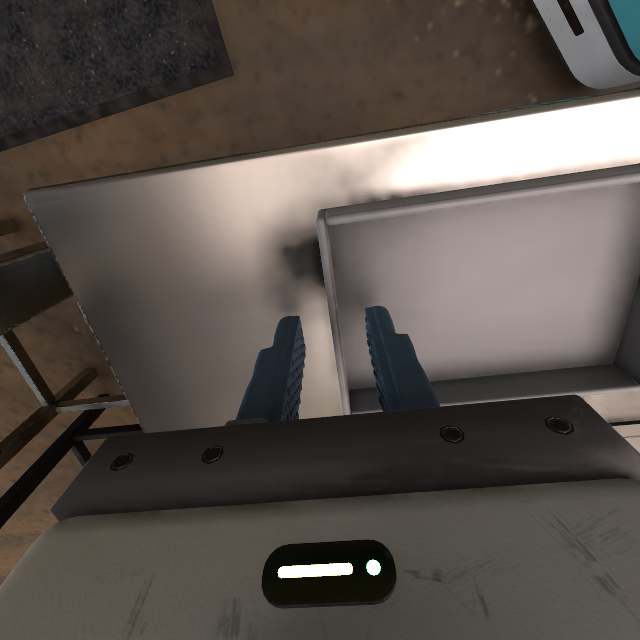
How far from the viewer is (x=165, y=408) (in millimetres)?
218

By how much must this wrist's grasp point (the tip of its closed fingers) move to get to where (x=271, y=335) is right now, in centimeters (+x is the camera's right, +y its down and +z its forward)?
(-3.5, 0.5, 2.8)

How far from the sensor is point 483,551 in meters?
0.047

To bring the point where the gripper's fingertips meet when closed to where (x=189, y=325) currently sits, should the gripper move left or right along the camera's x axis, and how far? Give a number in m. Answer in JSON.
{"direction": "left", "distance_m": 0.082}

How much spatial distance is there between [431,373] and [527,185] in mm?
108

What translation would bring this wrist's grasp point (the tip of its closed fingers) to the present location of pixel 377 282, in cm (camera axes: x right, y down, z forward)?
(2.3, -2.4, 0.8)

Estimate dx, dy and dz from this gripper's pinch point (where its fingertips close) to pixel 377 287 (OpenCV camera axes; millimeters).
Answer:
(23, -21, 9)

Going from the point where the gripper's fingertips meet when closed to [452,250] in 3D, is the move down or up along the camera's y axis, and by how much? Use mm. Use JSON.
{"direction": "up", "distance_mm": 39}

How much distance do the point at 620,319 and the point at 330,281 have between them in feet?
0.527

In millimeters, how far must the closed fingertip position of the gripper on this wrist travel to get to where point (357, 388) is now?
56

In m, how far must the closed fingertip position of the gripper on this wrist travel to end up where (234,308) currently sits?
0.060

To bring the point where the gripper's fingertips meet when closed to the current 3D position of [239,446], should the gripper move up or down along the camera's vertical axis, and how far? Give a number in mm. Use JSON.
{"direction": "down", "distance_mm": 23}

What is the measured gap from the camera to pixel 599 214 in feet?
0.505

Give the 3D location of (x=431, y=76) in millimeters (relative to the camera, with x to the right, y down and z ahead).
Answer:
(244, -532, 720)

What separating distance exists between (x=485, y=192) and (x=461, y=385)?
4.19 inches

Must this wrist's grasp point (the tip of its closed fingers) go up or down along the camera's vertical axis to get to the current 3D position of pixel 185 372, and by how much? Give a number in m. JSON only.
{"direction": "down", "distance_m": 0.028}

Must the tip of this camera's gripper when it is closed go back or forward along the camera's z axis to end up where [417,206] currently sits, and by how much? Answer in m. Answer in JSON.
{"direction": "back", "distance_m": 0.030}

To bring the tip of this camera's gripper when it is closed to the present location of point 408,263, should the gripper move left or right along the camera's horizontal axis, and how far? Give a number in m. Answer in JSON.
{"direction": "right", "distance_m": 0.038}

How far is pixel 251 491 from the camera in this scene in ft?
0.202

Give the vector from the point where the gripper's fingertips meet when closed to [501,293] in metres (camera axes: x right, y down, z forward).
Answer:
(0.088, -0.018, 0.009)
